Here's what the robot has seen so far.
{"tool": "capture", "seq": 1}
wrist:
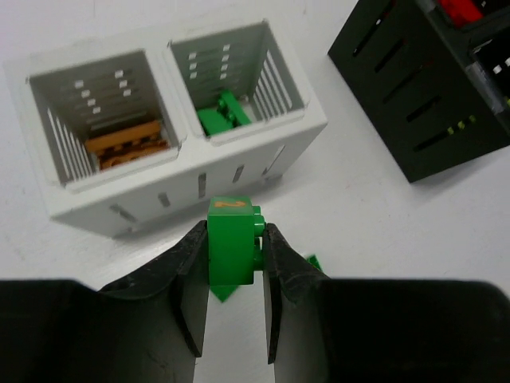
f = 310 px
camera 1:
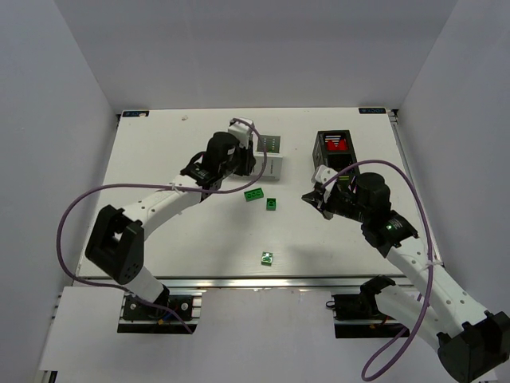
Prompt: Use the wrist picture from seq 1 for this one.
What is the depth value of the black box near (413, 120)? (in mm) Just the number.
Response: 315

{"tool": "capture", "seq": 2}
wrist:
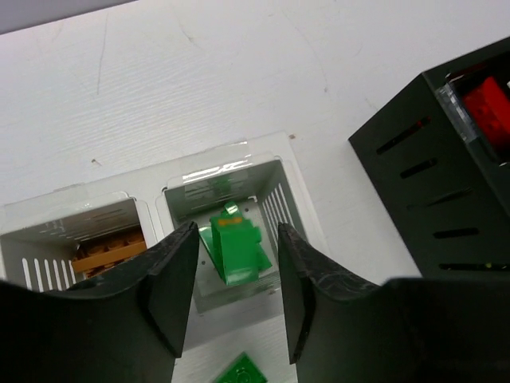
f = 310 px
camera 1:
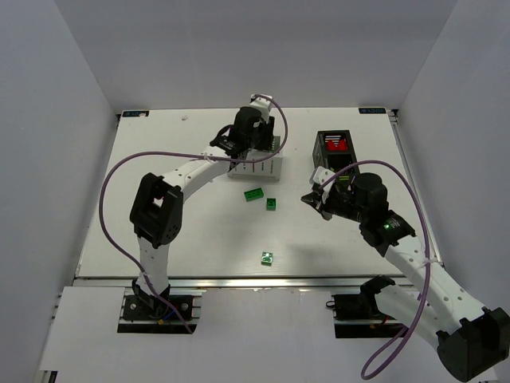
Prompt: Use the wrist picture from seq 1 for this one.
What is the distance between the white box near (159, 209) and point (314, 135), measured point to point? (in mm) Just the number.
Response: 142

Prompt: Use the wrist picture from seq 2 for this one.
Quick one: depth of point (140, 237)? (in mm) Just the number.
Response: 260

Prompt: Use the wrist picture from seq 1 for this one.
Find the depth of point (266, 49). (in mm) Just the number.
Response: 245

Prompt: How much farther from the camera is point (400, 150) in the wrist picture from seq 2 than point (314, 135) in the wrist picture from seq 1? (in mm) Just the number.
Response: 46

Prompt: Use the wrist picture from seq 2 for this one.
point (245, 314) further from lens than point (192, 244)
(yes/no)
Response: Yes

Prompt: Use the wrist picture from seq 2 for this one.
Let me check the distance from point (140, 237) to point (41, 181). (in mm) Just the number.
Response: 128

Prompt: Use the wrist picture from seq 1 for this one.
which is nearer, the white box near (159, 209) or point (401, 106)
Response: white box near (159, 209)

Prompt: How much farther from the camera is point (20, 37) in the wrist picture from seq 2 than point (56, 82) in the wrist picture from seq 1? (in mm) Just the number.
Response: 122

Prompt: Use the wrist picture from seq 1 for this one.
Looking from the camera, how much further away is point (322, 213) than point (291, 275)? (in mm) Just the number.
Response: 258

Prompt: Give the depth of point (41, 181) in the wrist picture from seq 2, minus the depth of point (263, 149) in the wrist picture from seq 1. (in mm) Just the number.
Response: 82

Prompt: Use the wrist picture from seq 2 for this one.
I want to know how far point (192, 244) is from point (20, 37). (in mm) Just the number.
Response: 345

